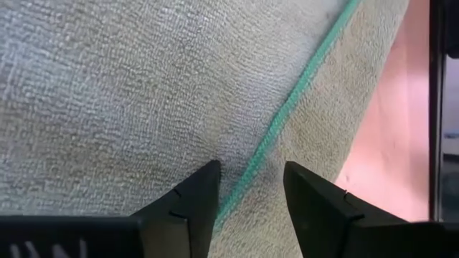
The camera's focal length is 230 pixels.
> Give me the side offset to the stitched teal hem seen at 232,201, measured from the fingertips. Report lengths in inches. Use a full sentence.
Lining my fingers up with the stitched teal hem seen at 232,201 takes a sideways move of 0.4in left.
